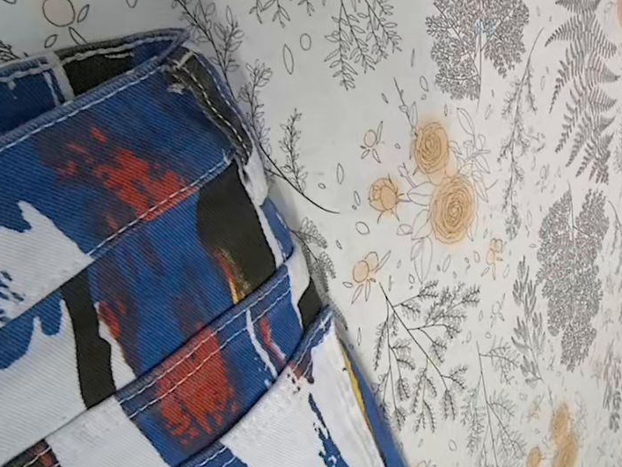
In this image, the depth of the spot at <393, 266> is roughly 0.324 metres.
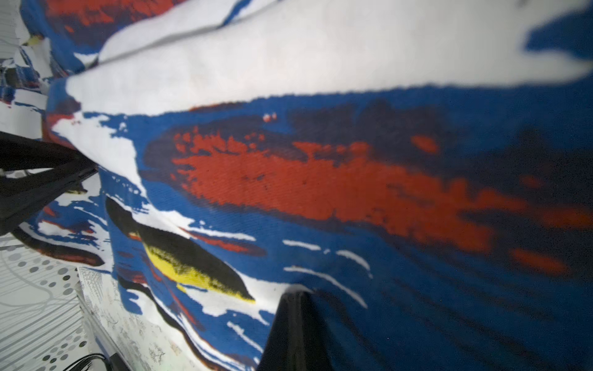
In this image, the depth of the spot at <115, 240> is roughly 0.182 metres.
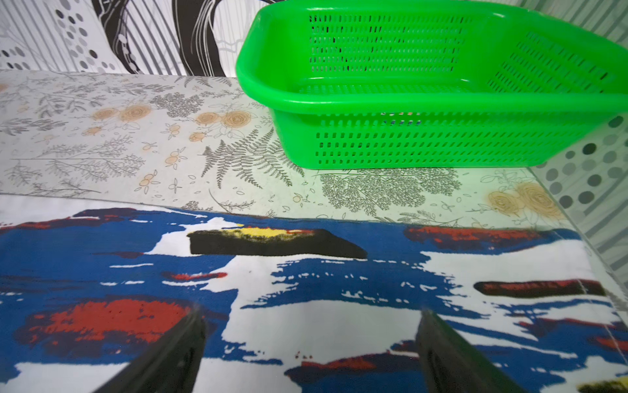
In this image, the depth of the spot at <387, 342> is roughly 0.150 metres.
